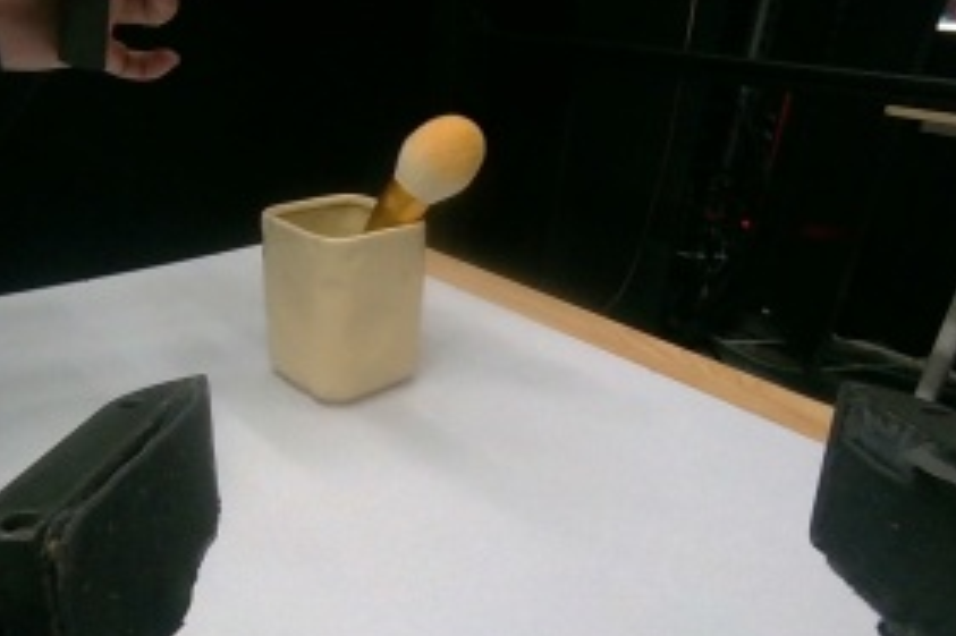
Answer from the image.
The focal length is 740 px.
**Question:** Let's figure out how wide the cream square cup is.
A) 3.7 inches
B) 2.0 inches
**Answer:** A)

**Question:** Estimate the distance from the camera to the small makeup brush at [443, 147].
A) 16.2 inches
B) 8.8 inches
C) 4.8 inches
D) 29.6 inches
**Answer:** A)

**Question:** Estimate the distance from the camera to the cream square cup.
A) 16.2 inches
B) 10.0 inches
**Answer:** A)

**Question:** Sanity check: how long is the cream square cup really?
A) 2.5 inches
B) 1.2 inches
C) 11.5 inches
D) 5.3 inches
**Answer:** D)

